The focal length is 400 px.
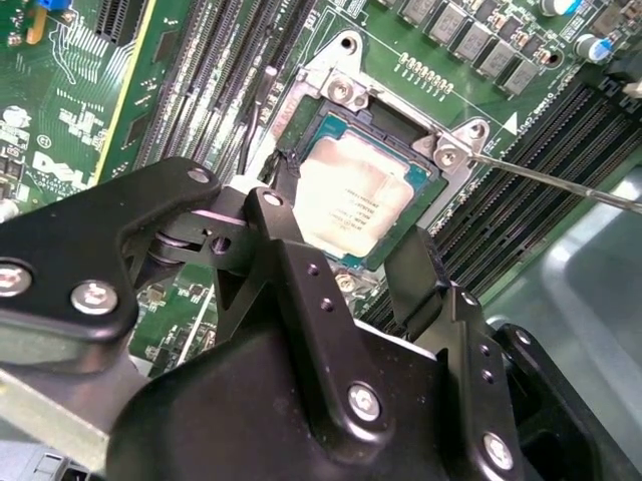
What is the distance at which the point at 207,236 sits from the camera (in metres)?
0.104

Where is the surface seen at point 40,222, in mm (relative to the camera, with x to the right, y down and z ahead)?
(-47, -2, 67)

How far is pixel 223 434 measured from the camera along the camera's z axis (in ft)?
0.176

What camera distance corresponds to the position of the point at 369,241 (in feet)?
0.543

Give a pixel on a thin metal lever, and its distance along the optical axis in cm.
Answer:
(563, 182), 10.7 cm

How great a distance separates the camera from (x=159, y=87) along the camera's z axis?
13.4 cm

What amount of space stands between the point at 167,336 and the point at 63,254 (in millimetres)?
160

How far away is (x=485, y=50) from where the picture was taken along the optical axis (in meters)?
0.129

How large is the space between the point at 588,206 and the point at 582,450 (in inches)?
4.39

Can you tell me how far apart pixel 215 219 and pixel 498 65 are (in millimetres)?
103

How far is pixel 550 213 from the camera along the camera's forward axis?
0.538 feet

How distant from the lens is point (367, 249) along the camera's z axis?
16.8 cm

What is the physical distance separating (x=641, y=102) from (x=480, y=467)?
131 mm

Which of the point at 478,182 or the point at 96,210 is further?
the point at 478,182

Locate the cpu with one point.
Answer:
(352,206)

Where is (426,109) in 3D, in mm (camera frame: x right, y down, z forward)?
(39, -46, 144)

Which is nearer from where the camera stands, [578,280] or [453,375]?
[453,375]

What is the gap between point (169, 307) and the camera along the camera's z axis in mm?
199

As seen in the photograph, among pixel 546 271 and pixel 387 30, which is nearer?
pixel 387 30

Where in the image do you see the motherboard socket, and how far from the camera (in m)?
(379,128), 0.147 m
